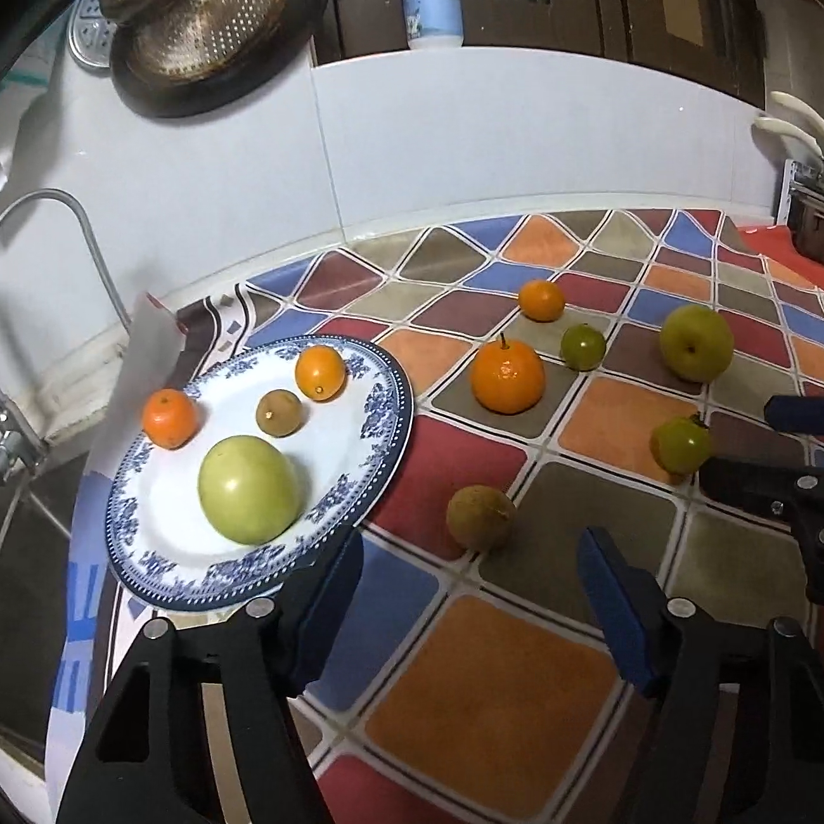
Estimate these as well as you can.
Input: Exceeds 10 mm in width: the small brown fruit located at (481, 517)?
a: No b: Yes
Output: b
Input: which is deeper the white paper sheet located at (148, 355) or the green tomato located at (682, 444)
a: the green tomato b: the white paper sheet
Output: b
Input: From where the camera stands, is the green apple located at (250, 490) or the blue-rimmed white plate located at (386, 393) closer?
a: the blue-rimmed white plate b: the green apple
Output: b
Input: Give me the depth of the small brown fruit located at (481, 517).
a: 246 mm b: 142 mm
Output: b
